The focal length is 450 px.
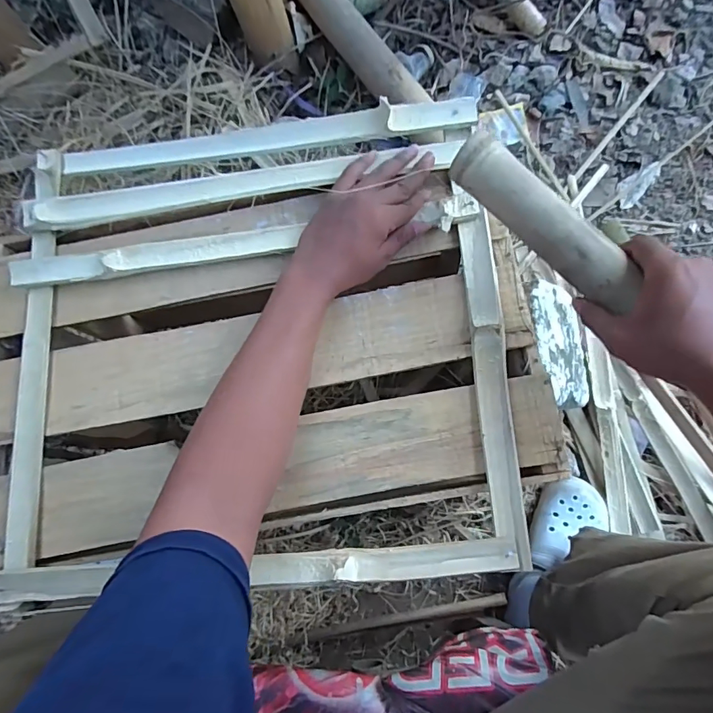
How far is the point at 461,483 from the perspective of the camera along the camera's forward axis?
44.7cm

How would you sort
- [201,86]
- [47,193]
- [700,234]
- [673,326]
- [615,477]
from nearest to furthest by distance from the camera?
1. [673,326]
2. [47,193]
3. [615,477]
4. [700,234]
5. [201,86]

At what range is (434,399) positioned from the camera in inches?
18.21

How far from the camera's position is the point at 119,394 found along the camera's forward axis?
1.594 feet

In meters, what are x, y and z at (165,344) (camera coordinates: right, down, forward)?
(-0.204, -0.010, 0.493)

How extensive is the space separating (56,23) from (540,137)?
1.040 metres

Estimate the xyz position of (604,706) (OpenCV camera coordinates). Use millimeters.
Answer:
(197, 279, 332)

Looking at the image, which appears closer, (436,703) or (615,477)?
(436,703)

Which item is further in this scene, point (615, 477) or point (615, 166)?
point (615, 166)

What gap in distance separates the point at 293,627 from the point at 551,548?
0.415 m

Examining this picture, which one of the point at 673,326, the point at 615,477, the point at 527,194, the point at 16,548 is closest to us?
the point at 673,326

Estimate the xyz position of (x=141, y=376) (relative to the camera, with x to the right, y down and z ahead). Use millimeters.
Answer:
(-229, 24, 490)

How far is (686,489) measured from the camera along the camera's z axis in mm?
675

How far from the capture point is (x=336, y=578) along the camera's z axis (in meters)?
0.401

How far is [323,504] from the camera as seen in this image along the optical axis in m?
0.452

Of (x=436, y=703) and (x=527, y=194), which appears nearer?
(x=527, y=194)

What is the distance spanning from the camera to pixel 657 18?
919mm

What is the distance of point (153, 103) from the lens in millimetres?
979

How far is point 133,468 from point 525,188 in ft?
1.567

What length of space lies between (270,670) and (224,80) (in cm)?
101.6

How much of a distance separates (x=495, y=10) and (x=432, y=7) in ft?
0.409

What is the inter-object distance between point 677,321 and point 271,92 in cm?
90.0

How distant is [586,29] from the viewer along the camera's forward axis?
3.074 feet
